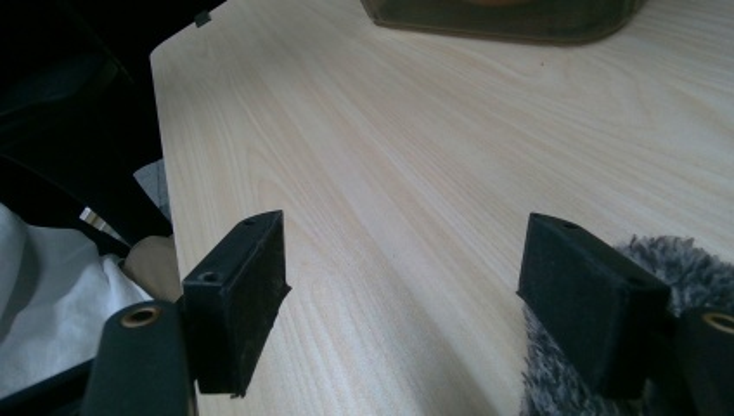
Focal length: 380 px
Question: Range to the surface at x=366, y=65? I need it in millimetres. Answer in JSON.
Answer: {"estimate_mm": 283}

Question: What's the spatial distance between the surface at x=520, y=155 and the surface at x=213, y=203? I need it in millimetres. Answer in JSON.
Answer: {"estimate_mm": 190}

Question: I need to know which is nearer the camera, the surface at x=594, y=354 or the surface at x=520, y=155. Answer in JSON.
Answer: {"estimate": "surface at x=594, y=354"}

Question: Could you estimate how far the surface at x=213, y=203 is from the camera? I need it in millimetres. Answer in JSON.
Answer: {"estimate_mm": 250}

